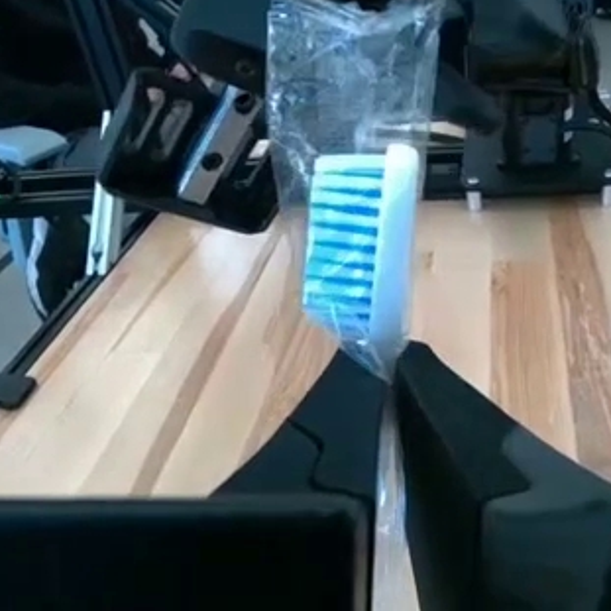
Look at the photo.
> Hey, how wide's the blue-bristled brush at pixel (364, 189)? Answer in centimeters. Tell me briefly.
The real width of the blue-bristled brush at pixel (364, 189) is roughly 1.6 centimeters.
> How long is the blue-bristled brush at pixel (364, 189) physically? Answer in centimeters. Tell me briefly.
The maximum extent of the blue-bristled brush at pixel (364, 189) is roughly 3.0 centimeters.
> how far away is the blue-bristled brush at pixel (364, 189) from the camera in this shot
Answer in centimeters. Tell me briefly.
The estimated depth of the blue-bristled brush at pixel (364, 189) from the camera is 9.6 centimeters.
